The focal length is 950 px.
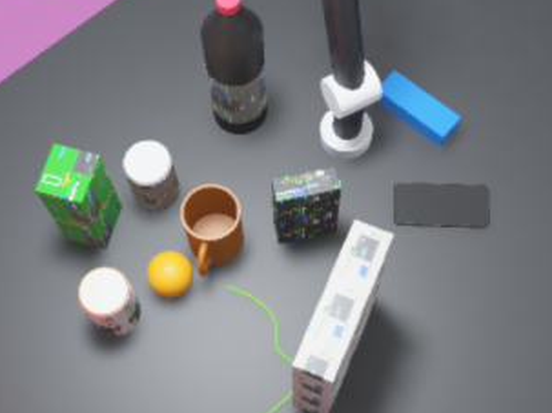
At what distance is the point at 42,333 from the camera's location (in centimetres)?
140.8

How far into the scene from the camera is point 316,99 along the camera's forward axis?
1.552 m

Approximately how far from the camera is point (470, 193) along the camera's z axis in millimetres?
1475

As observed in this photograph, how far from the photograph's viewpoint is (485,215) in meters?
1.460

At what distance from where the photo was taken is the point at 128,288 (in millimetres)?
1321

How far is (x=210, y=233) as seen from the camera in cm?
146.1

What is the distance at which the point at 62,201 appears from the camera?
1301mm

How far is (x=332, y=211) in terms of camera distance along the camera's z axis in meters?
1.379

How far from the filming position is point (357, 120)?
1.433m
